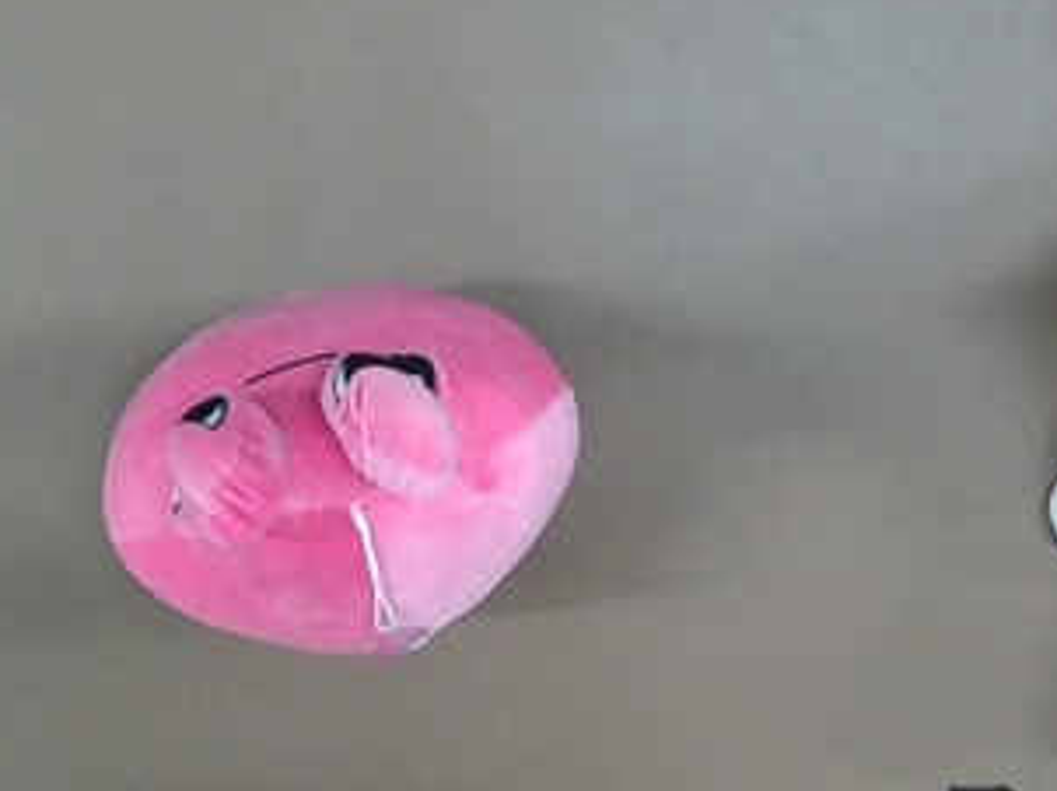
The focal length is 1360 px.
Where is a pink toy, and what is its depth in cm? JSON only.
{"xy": [337, 467], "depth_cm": 46.3}
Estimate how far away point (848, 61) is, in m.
0.62
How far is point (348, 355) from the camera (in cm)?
46.7
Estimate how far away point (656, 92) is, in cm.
61.5
